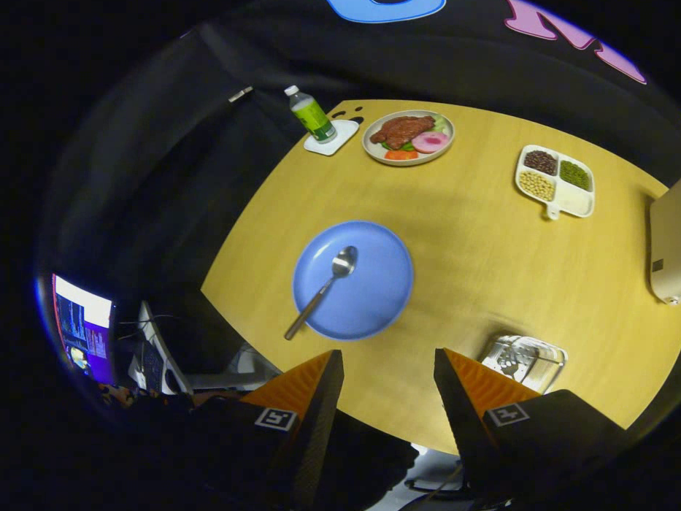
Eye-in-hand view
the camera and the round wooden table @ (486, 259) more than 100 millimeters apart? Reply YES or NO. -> YES
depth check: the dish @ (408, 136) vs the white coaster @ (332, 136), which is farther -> The white coaster
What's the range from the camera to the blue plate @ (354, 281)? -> 380 millimeters
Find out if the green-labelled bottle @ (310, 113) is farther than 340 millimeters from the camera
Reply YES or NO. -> YES
